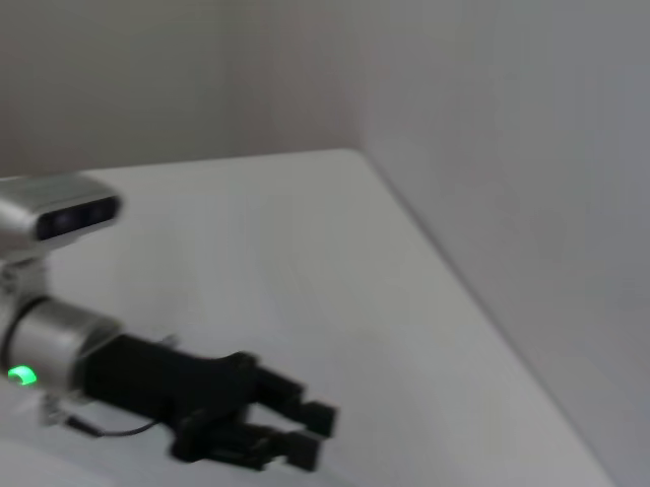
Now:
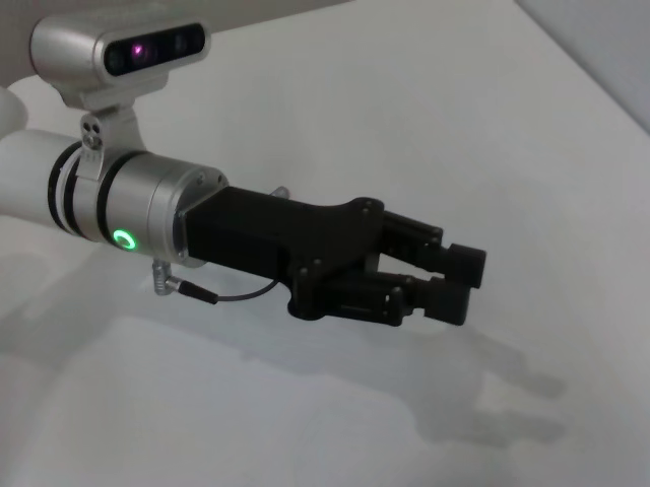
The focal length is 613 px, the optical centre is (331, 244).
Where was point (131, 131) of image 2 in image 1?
[42, 279]
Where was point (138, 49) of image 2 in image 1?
[63, 217]
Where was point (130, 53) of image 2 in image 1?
[56, 221]
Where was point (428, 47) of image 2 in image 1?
[311, 203]
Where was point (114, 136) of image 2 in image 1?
[27, 282]
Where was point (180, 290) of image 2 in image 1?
[67, 422]
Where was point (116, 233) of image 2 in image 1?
[15, 369]
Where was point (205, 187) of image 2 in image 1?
[104, 334]
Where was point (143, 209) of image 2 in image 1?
[46, 351]
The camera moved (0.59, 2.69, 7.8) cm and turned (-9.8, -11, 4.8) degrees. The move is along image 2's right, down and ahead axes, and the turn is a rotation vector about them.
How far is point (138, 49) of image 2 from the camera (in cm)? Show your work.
Match in image 1: (63, 217)
Lens distortion: small
Corrected for the turn = (63, 217) rotated by (9.8, 11, -4.8) degrees = (185, 132)
Disparity in y = 132 - 49 = 83 px
Pixels from centre = 132 - 244 = -112 px
Depth = (focal length * move down - pixels from centre * move ahead) / disparity = (613 * 2.69 - (-112) * 7.8) / 83 = (1648.97 - (-873.6)) / 83 = 2522.57 / 83 = 30.4 cm
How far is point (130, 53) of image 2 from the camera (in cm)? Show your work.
Match in image 1: (56, 221)
Lens distortion: small
Corrected for the turn = (56, 221) rotated by (9.8, 11, -4.8) degrees = (179, 137)
Disparity in y = 137 - 53 = 84 px
Pixels from centre = 137 - 244 = -107 px
Depth = (focal length * move down - pixels from centre * move ahead) / disparity = (613 * 2.69 - (-107) * 7.8) / 84 = (1648.97 - (-834.6)) / 84 = 2483.57 / 84 = 29.6 cm
